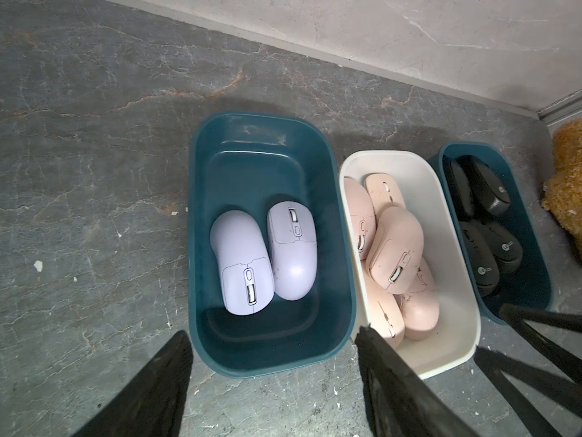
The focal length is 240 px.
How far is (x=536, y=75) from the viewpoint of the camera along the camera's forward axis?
0.55 m

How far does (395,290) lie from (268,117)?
0.25 m

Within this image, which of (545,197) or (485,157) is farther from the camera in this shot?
(545,197)

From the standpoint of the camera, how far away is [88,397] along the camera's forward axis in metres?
0.22

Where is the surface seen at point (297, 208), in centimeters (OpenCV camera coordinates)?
(0.7, -1.3, 30.7)

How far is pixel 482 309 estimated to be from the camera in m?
0.33

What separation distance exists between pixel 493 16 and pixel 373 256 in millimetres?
444

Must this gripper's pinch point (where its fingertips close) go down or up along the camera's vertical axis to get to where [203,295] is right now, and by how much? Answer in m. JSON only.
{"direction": "down", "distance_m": 0.031}

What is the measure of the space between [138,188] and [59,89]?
0.14 m

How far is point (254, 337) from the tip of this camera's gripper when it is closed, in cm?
19.9

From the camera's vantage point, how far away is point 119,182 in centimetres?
26.5

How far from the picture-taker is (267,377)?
0.28 meters

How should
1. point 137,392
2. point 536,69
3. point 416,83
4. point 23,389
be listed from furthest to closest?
point 536,69
point 416,83
point 23,389
point 137,392

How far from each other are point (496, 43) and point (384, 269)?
1.561 feet

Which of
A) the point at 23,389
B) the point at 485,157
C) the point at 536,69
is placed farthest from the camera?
the point at 536,69

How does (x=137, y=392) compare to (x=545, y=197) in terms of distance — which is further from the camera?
(x=545, y=197)

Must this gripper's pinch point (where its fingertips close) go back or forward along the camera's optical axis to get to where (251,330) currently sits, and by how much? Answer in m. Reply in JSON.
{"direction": "forward", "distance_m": 0.181}

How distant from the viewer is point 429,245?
36.3 cm

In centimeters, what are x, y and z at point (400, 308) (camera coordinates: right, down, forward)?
(14.3, 11.1, 33.8)

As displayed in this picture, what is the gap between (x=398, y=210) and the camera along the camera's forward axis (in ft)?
1.09

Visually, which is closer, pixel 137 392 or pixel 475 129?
pixel 137 392

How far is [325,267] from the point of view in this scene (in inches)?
11.89

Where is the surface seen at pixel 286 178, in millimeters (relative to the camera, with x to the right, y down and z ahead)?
(-8, -52, 336)

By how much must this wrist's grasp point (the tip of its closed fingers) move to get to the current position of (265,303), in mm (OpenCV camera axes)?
(-23, 41, 176)

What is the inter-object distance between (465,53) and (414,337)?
1.630 ft

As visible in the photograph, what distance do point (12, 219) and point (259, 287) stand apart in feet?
0.84

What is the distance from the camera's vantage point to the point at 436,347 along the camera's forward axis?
321 millimetres
